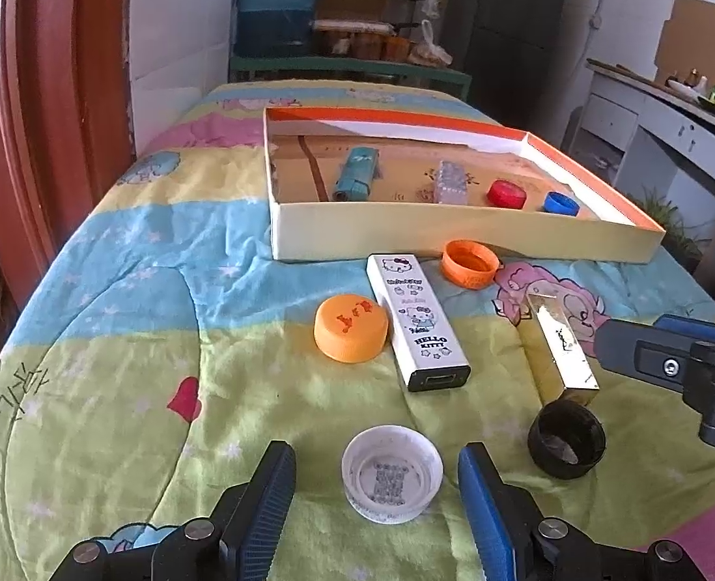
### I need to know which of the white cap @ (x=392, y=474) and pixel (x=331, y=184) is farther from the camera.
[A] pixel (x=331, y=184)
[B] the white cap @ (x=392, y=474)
A

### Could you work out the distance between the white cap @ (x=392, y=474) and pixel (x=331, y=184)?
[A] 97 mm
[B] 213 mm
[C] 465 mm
B

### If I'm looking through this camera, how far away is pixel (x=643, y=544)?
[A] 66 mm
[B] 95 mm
B

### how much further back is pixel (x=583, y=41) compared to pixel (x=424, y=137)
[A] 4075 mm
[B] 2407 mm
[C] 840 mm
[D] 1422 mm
D

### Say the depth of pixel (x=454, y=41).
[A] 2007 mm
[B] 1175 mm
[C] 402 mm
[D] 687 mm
A

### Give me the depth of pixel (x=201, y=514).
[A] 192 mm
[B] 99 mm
B

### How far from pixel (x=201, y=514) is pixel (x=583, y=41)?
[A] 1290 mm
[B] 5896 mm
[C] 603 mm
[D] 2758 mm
D

